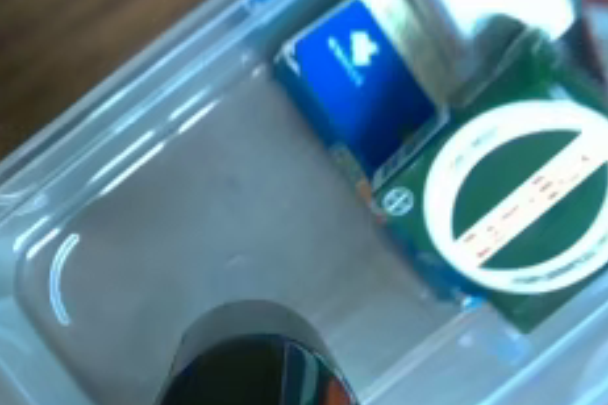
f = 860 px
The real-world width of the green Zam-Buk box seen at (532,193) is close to 2.6 in.
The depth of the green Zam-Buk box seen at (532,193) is 9.1 in.
